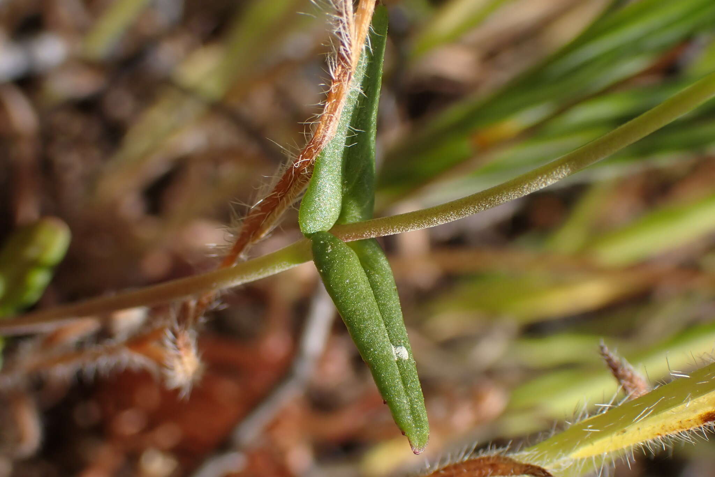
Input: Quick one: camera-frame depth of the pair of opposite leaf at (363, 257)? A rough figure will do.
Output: 5 centimetres
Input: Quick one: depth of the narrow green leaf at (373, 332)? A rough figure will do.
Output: 5 centimetres
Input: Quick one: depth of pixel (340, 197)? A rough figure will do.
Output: 5 centimetres
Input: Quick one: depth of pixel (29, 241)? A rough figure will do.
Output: 7 centimetres
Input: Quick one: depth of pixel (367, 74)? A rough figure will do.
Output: 5 centimetres
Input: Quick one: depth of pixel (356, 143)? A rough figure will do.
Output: 5 centimetres
